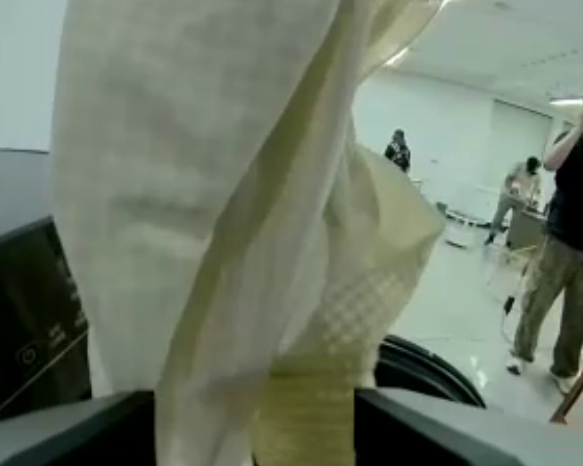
> From this vantage point, how far off is the point at (409, 105)?
A. 17.4 ft B. 80.0 ft C. 37.3 ft D. 8.1 ft
A.
> What is the depth value of the point at (377, 142)?
A. 17.9 ft B. 10.7 ft C. 6.5 ft D. 3.9 ft
A.
> depth check: the point at (492, 3) vs the point at (486, 140), which is farther
A. the point at (486, 140) B. the point at (492, 3)
A.
> How far apart are the point at (486, 140) and the point at (492, 3) in real space, point to point?
A. 17.8 ft B. 10.7 ft
B.
> How far is it from the point at (454, 92) over to the point at (21, 315)?
A. 13.6 ft B. 8.7 ft C. 21.4 ft
C.
> What is the direct line distance between the point at (377, 142) and the point at (409, 105)?
A. 2.9 ft B. 6.2 ft
A.
> What is the depth value of the point at (523, 94)?
A. 15.7 ft B. 26.8 ft
A.
> What's the range from the camera to the point at (21, 315)?
A. 0.7 ft B. 1.2 ft C. 0.3 ft D. 0.5 ft
D.
